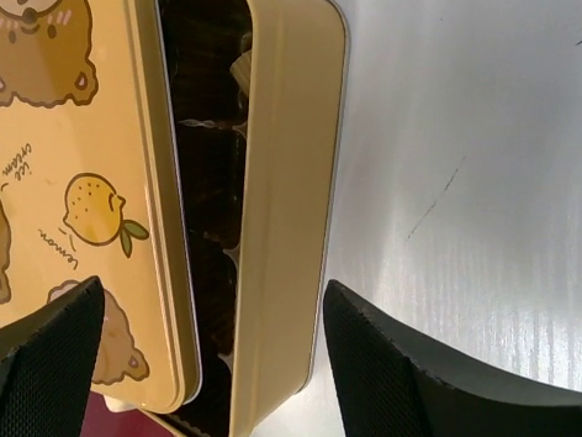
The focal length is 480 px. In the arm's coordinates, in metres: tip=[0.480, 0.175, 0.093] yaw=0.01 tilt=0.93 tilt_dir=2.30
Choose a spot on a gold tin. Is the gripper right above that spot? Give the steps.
Gold tin: pixel (20, 85)
Going straight down, the gripper lands at: (265, 272)
Offset right in the image ≈ -0.074 m
Offset up in the image ≈ 0.064 m
Image right, in the arm's axes = (cos(yaw), sin(yaw)) = (cos(0.01), sin(0.01)) = (1.000, 0.010)
Image up, in the arm's axes = (-sin(yaw), cos(yaw)) = (-0.010, 1.000)
Move = offset right × image right + offset up × image up = -0.074 × (1.000, 0.010) + 0.064 × (-0.010, 1.000) = (-0.075, 0.063) m
New position = tip + move = (0.480, 0.175) + (-0.075, 0.063) = (0.405, 0.238) m
Length of the move = √((-0.075)² + 0.063²) = 0.098 m
Lined up (within 0.02 m)? 0.098 ≥ 0.02, so no
